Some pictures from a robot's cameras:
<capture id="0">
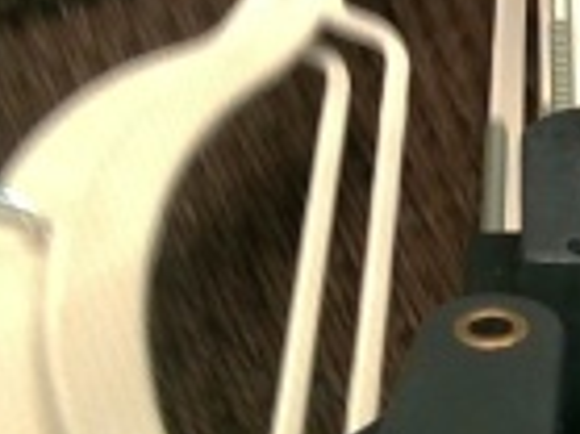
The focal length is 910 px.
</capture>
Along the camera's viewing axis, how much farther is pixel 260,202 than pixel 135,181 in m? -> ~0.075 m
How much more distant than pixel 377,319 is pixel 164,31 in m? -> ~0.059 m
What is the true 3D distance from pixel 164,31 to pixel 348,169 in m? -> ~0.080 m
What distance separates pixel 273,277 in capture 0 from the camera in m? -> ~0.263 m
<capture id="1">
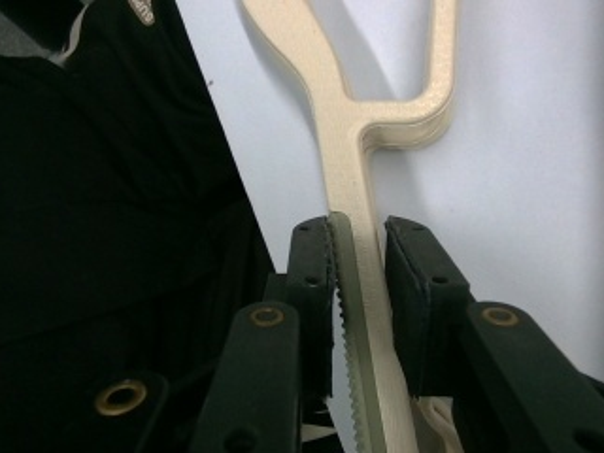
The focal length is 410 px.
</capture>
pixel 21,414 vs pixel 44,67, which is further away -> Pixel 44,67
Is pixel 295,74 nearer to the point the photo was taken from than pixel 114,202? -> Yes
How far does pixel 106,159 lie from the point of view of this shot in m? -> ~0.226 m
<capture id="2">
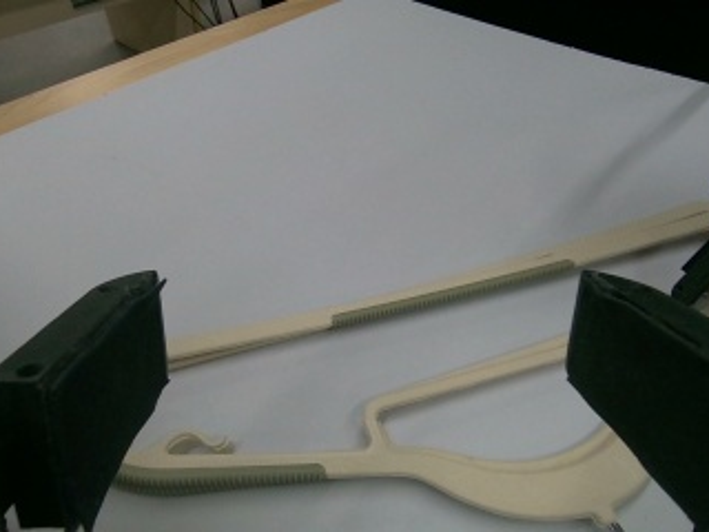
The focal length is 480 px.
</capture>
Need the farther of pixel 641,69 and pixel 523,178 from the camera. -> Pixel 641,69
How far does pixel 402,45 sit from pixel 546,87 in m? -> ~0.155 m
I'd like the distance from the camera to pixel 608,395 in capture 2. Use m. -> ~0.087 m
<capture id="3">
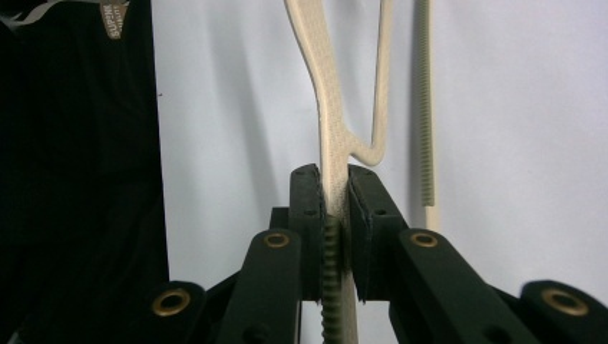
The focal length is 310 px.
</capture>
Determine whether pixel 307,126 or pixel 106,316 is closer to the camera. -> Pixel 307,126
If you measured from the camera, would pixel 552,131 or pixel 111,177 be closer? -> Pixel 552,131
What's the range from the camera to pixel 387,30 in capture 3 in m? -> ~0.189 m
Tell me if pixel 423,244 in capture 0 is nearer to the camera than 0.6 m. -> Yes
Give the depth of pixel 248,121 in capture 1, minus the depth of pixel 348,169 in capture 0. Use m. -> -0.146 m
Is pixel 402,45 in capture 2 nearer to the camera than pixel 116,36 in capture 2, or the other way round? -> Pixel 402,45 in capture 2
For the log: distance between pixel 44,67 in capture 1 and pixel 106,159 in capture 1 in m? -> ~0.092 m
